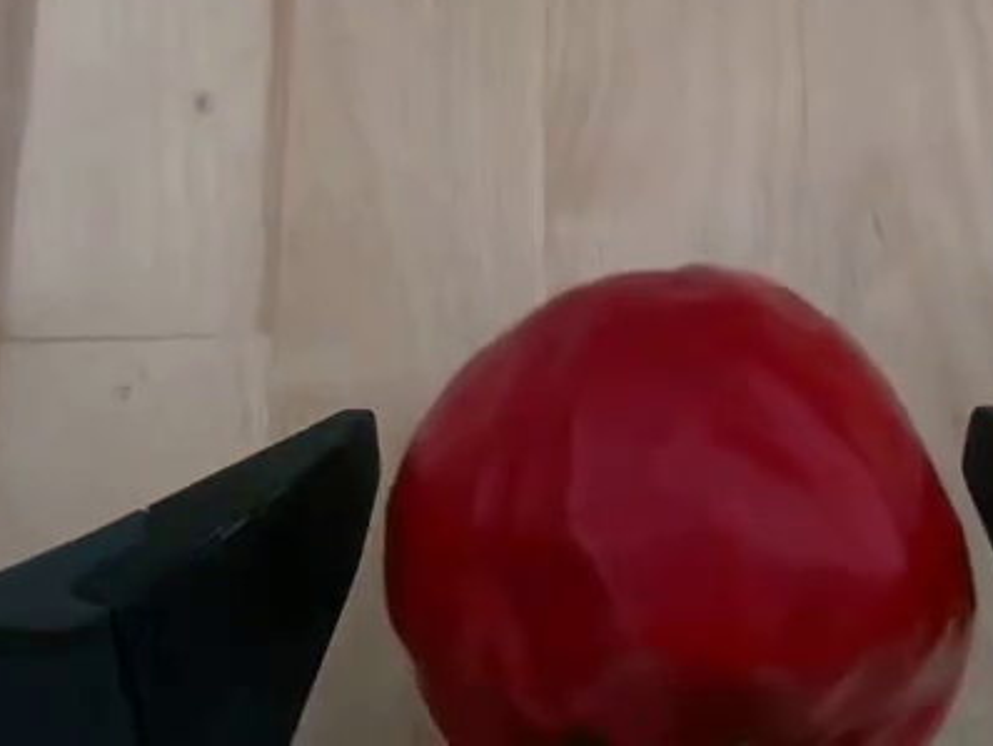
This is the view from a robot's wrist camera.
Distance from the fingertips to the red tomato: 1.4 in.
